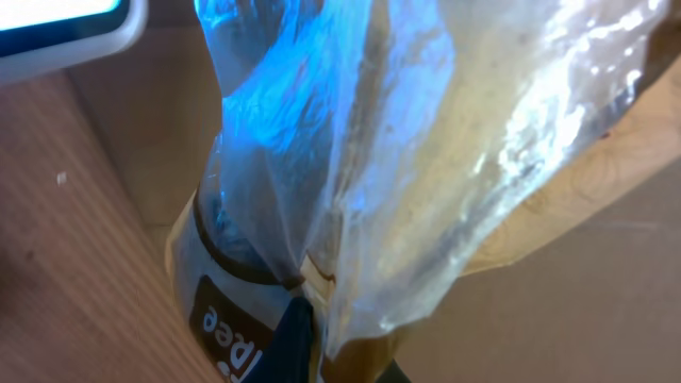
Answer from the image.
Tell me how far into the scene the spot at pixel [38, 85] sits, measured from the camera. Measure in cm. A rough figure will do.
roughly 18 centimeters
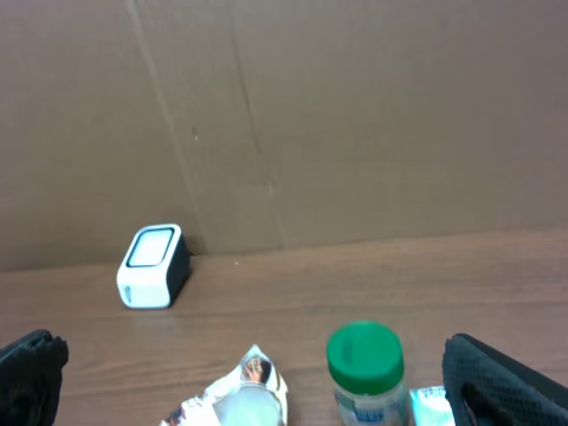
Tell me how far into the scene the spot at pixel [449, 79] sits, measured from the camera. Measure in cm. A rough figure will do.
roughly 53 centimeters
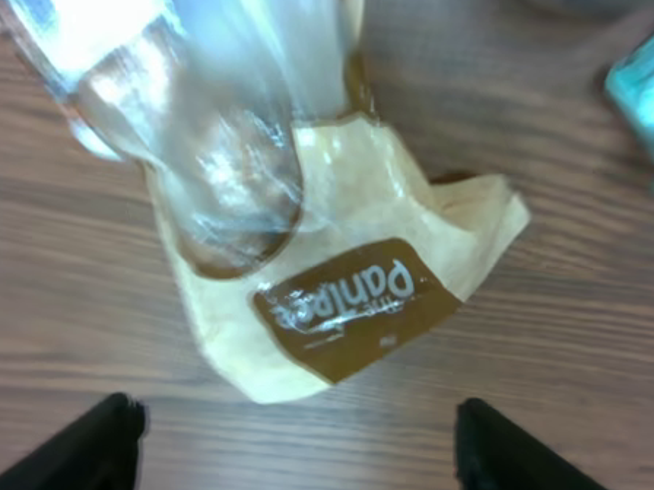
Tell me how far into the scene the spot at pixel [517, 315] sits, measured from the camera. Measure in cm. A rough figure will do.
roughly 22 centimeters
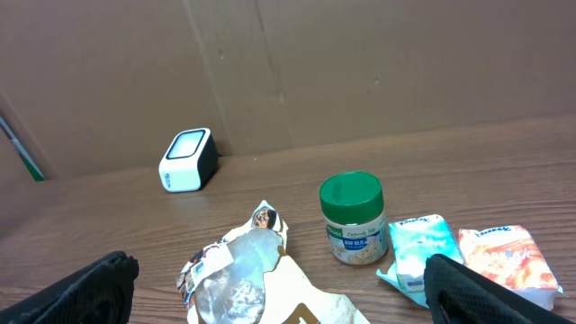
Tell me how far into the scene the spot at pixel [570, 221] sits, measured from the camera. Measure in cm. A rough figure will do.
roughly 31 centimeters
